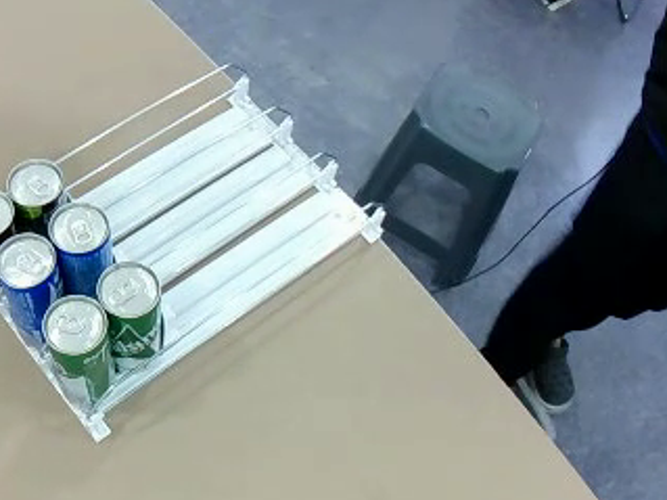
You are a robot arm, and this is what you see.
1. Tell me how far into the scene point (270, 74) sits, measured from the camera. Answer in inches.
83.0
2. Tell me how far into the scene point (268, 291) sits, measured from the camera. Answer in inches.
30.0
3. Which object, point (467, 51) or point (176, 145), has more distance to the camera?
point (467, 51)
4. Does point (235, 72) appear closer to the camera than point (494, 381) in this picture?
nope
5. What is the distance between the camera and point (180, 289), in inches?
29.2
